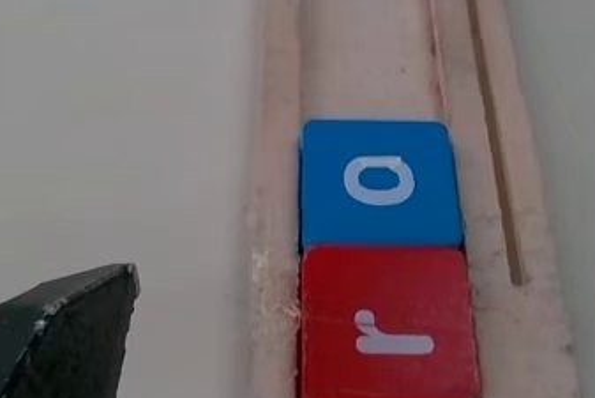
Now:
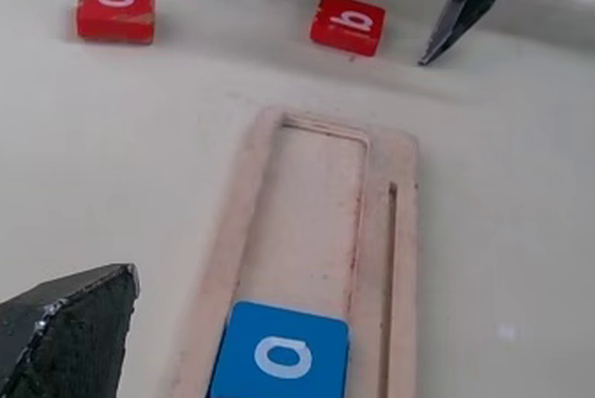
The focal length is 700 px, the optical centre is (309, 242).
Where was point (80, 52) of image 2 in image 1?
out of view
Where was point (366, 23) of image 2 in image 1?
out of view
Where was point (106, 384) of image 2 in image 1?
on the gripper
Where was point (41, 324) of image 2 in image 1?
on the gripper
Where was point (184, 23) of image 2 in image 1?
out of view
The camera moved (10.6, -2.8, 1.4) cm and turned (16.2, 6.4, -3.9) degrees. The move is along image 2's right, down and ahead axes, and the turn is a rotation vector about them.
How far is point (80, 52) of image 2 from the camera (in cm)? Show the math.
Same point in image 1: out of view, so can't triangulate
Estimated depth ≈ 26.9 cm
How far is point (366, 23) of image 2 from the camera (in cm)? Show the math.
Same point in image 1: out of view, so can't triangulate
Estimated depth ≈ 31.3 cm
